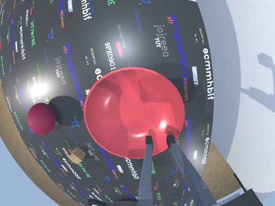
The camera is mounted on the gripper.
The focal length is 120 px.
> how much to nudge the hand left or right for the plate at x=126, y=202
A rough figure will do.
About 8 cm to the left, I think.
> how much to nudge the hand left or right for the cube at x=76, y=155
A rough figure will do.
About 17 cm to the left, I think.
> What distance along the pointing axis separates the jaws from the plate at x=126, y=202? A rough figure will do.
5 cm ahead.
